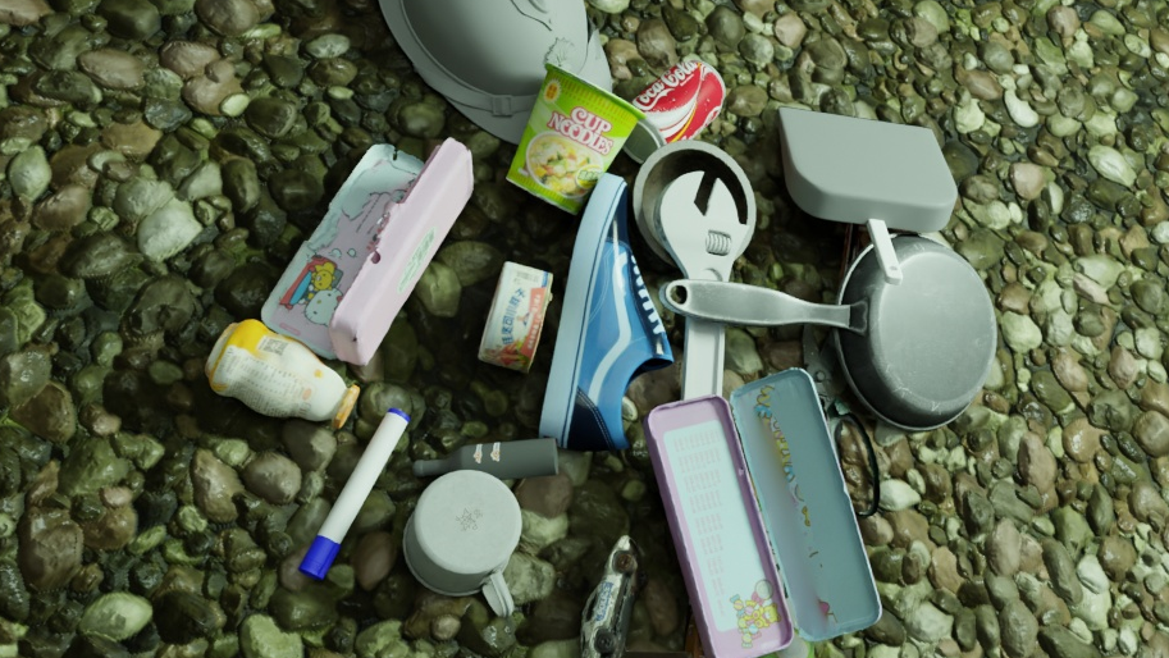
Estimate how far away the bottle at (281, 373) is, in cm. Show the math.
Edge pixels: (214, 345), (350, 414)
Real size ≈ 11.7 cm
Size in the image = √((350 - 214)² + (414 - 345)²) = 153 px
Focal length ≈ 1170 px
Depth = focal length · real size / size in the image = 1170 · 11.7 / 153 = 89.5 cm
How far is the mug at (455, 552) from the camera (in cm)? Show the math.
Edge pixels: (497, 477), (498, 615)
Real size ≈ 10.5 cm
Size in the image = √((498 - 497)² + (615 - 477)²) = 138 px
Depth = focal length · real size / size in the image = 1170 · 10.5 / 138 = 89.0 cm
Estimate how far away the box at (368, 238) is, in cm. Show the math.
Edge pixels: (454, 139), (321, 357)
Real size ≈ 20.9 cm
Size in the image = √((454 - 321)² + (357 - 139)²) = 255 px
Depth = focal length · real size / size in the image = 1170 · 20.9 / 255 = 95.9 cm
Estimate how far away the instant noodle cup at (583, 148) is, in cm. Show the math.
Edge pixels: (598, 87), (545, 201)
Real size ≈ 11.1 cm
Size in the image = √((598 - 545)² + (201 - 87)²) = 126 px
Depth = focal length · real size / size in the image = 1170 · 11.1 / 126 = 103.1 cm
